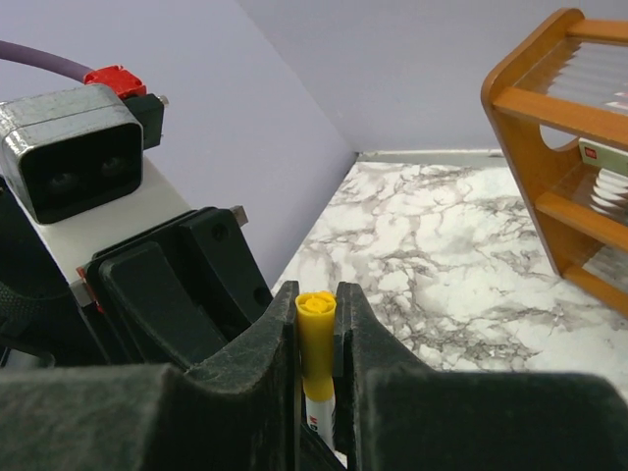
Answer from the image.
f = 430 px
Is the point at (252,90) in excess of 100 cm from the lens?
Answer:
No.
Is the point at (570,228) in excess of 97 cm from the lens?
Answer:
No.
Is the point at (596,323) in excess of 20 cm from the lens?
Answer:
Yes.
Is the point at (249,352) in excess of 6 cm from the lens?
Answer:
Yes.
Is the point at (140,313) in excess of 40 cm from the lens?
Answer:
No.
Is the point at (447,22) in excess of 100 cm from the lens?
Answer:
No.
